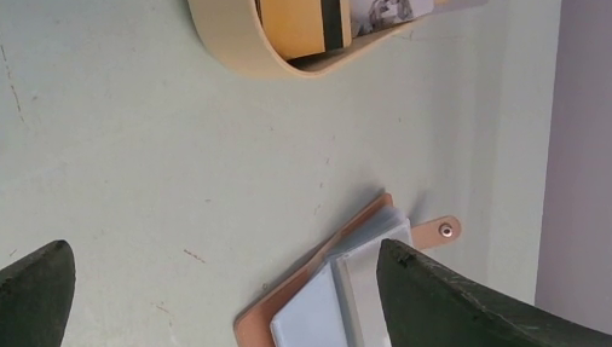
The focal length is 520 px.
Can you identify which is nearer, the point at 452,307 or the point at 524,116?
the point at 452,307

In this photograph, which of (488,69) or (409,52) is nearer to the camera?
(409,52)

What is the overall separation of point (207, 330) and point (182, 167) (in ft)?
0.278

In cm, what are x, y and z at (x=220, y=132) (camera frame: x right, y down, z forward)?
(-4.2, -2.0, 24.9)

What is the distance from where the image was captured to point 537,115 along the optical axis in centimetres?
64.2

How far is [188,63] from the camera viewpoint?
0.230 m

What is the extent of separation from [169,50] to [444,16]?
0.273m

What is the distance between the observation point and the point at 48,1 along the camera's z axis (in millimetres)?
177

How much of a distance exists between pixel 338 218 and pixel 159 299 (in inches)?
5.58

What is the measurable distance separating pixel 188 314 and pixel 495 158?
1.298 ft

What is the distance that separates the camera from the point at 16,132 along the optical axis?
6.75 inches

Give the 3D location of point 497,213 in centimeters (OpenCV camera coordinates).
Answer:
(19.6, 4.2, 57.2)

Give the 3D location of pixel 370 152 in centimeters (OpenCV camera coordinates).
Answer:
(4.2, -1.4, 35.9)

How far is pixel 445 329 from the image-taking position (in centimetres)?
10.7

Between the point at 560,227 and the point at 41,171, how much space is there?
0.726 meters

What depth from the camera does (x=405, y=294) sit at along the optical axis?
130mm

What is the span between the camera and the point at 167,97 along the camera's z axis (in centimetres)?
22.3

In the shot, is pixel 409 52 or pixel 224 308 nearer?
pixel 224 308

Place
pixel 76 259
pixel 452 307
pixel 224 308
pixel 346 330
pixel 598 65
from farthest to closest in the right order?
pixel 598 65
pixel 346 330
pixel 224 308
pixel 76 259
pixel 452 307

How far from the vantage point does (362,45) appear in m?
0.261

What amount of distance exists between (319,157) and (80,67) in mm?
160

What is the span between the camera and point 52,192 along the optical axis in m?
0.184

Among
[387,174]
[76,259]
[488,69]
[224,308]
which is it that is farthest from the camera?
[488,69]
